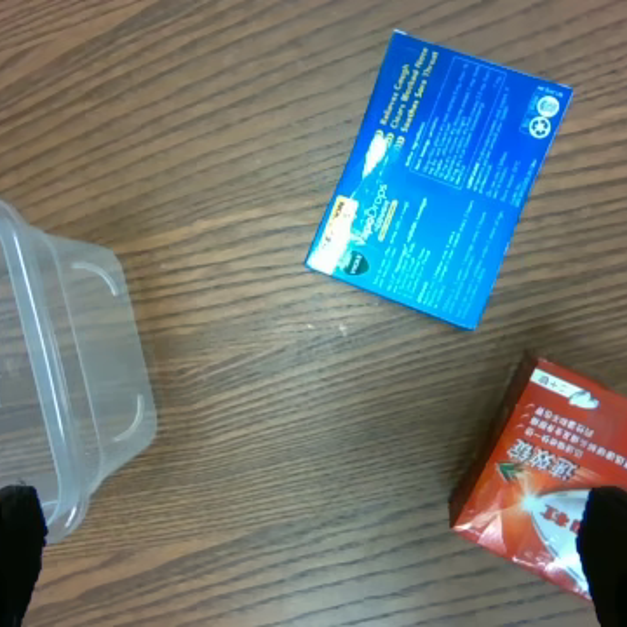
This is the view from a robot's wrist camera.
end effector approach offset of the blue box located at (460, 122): 0.186 m
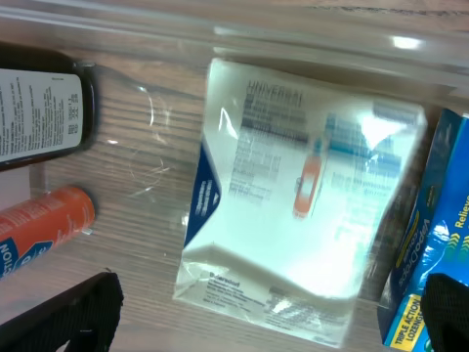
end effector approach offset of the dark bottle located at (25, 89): 0.059 m
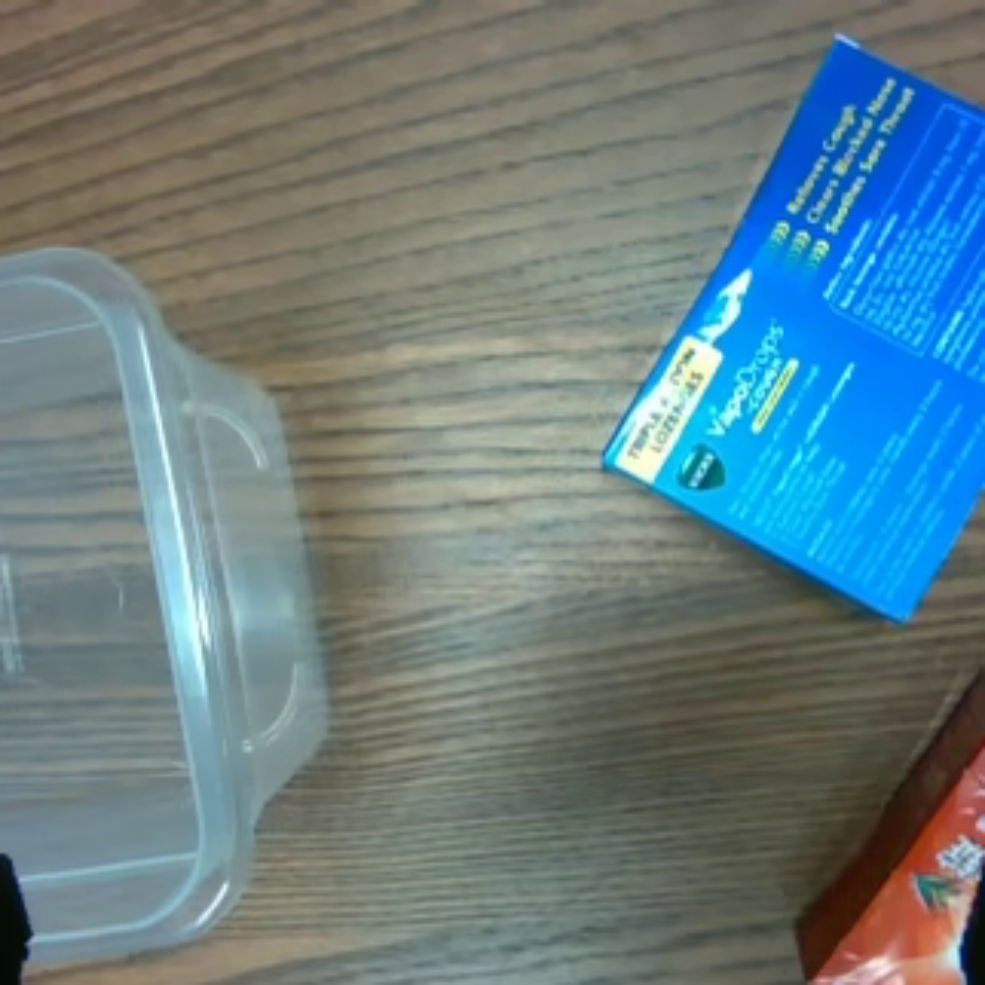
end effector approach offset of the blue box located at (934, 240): 0.164 m
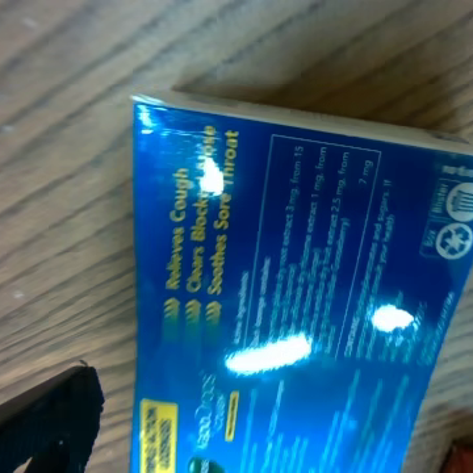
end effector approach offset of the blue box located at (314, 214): 0.017 m
